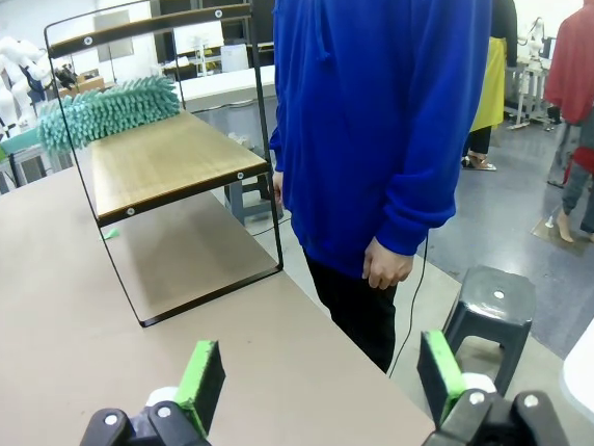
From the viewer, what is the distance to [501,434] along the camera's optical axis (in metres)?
0.083

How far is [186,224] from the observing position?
64.9 cm

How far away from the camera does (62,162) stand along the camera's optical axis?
83.97 inches

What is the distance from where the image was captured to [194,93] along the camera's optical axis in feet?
5.865

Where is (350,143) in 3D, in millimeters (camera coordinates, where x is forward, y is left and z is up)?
(535, -78, 116)

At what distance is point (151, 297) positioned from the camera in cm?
48.6

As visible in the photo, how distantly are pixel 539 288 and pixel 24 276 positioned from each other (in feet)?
6.589

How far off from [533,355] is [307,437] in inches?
53.85

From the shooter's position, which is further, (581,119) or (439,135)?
(581,119)

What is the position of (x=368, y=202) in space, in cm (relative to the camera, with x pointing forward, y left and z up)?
(57.5, -11.1, 3.3)

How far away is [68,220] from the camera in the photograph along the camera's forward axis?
0.703 meters

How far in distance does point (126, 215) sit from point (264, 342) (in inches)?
8.20

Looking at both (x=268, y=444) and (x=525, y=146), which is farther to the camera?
(x=525, y=146)

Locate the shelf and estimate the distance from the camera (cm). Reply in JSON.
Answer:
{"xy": [169, 157], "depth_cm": 48.1}

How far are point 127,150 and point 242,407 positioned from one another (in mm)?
412

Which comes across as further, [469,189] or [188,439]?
[469,189]

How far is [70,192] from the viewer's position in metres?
0.827

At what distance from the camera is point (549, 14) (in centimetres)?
337.9
